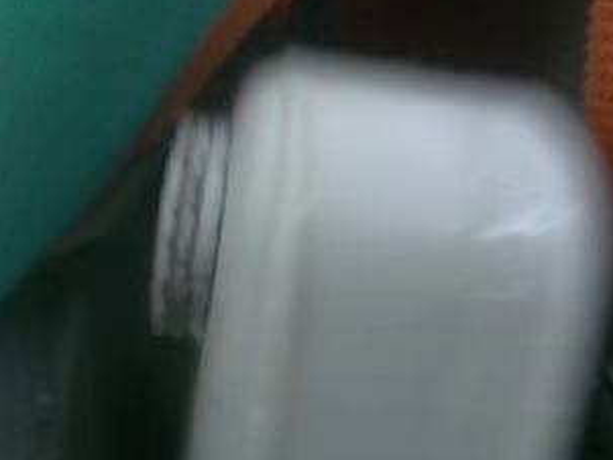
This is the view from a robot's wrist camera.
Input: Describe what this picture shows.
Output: A blurry close-up shows a shiny white object with rounded corners and a ridged piece on its left side, against a dark background with green and orange materials near the edges.
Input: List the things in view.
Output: A glossy white rounded object with a ridged part on its side, a green surface with a brownish-orange edge, and a bit of orange textured material.
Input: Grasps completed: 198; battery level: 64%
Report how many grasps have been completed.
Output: 198 grasps have been completed.
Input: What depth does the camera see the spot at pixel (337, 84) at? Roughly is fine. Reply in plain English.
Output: It's roughly 3 in from the lens.
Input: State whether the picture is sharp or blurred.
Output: The picture is blurred.
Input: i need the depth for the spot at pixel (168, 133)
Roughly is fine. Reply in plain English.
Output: Looks like 3 in.
